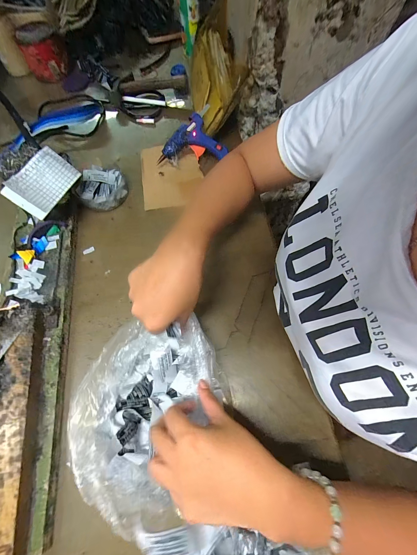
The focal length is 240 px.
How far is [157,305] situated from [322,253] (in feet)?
0.56

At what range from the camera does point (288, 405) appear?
32.7 centimetres

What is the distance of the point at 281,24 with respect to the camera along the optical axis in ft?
1.15

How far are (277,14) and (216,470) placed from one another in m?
0.56

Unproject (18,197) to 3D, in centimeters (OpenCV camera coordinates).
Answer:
(-27.9, -11.7, 35.2)

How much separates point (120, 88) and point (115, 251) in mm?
430

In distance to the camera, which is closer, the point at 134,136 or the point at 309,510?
the point at 309,510

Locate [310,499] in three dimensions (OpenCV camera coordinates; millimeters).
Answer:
(84, 184, 199)

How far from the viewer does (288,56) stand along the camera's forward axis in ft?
1.25

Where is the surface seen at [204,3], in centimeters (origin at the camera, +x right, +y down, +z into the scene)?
(-0.9, -71.8, 62.9)

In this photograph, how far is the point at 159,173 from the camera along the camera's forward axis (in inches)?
19.46

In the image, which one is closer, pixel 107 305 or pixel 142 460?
pixel 142 460

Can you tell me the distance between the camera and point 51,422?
0.32m

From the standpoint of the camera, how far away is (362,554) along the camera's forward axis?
7.79 inches

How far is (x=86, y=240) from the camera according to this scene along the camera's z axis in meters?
0.44

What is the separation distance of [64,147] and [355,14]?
1.868ft

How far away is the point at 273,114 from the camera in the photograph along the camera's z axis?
18.47 inches

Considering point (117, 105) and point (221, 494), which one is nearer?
point (221, 494)

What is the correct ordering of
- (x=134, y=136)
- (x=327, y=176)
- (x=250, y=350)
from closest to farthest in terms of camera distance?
(x=327, y=176) → (x=250, y=350) → (x=134, y=136)

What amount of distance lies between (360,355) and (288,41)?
0.45 metres

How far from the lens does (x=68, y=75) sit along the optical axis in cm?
63.6

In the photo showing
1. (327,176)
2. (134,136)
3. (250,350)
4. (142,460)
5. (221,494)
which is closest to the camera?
(221,494)

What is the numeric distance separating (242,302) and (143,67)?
0.69m
